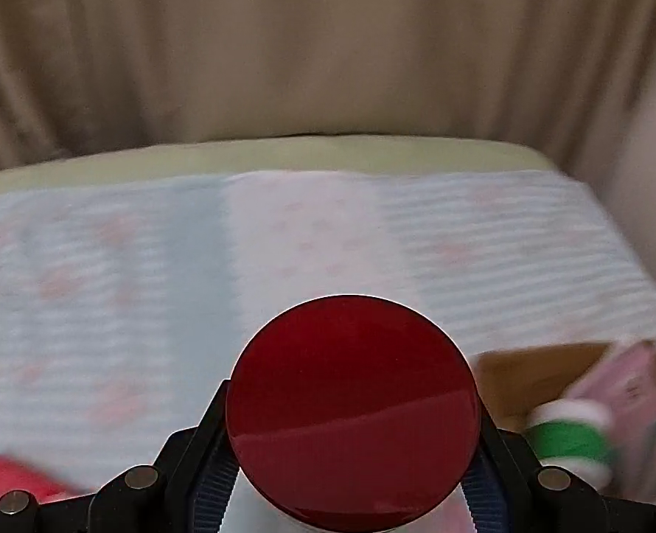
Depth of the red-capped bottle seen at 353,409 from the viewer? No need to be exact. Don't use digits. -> nine centimetres
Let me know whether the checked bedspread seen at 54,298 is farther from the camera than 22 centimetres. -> yes
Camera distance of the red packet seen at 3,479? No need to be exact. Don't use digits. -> twenty-four centimetres
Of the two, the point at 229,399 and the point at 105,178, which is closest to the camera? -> the point at 229,399
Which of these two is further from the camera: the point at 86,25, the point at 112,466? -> the point at 86,25
